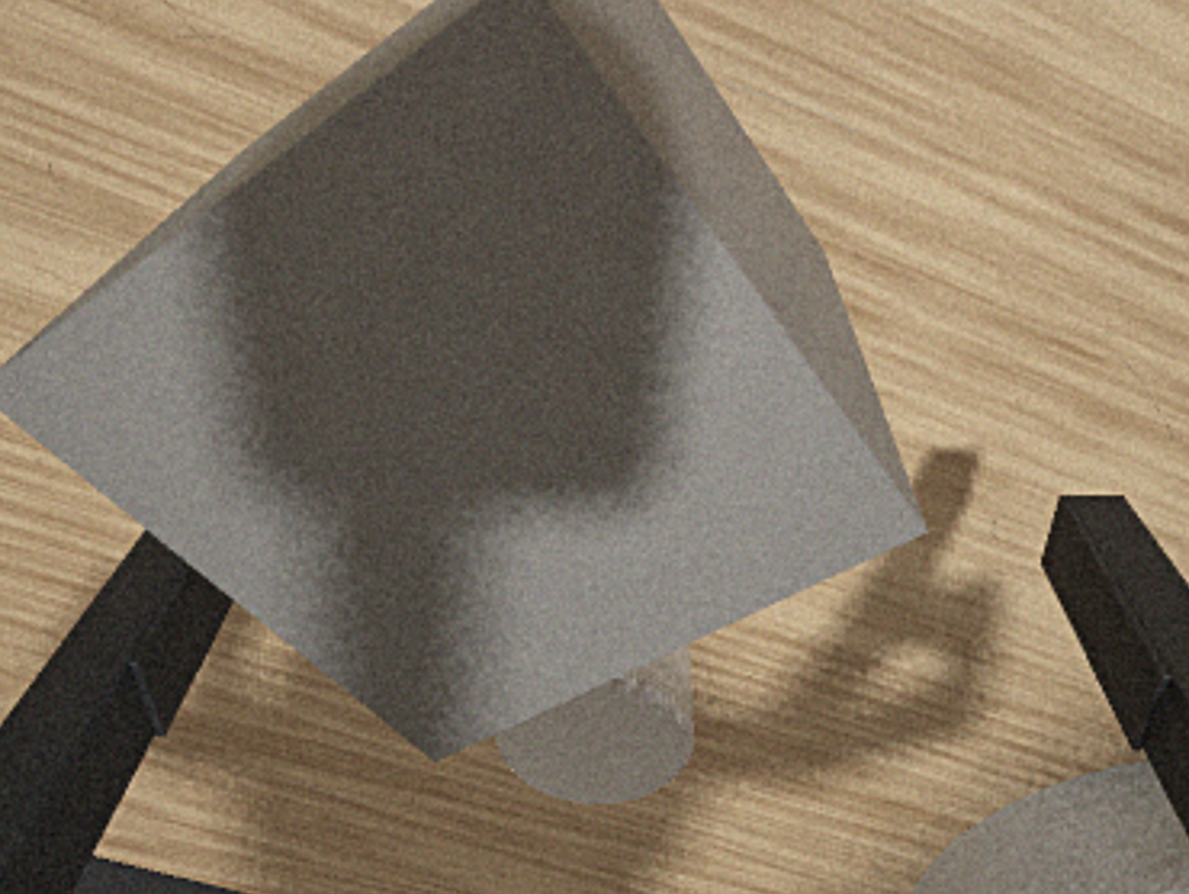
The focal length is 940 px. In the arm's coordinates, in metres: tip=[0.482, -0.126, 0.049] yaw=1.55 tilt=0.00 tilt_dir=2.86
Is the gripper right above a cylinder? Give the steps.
Cylinder: pixel (608, 738)
Where the gripper would land: (647, 385)
Error right in the image ≈ -0.006 m
Error up in the image ≈ -0.054 m
Image right, in the arm's axes = (cos(yaw), sin(yaw)) = (cos(1.55), sin(1.55)) = (0.021, 1.000)
Image up, in the arm's axes = (-sin(yaw), cos(yaw)) = (-1.000, 0.021)
Move = error right × image right + error up × image up = -0.006 × (0.021, 1.000) + (-0.054) × (-1.000, 0.021) = (0.054, -0.007) m
New position = tip + move = (0.482, -0.126) + (0.054, -0.007) = (0.536, -0.133) m
Distance to move = √(0.054² + (-0.007)²) = 0.054 m
Lined up (within 0.02 m)? 0.054 ≥ 0.02, so no
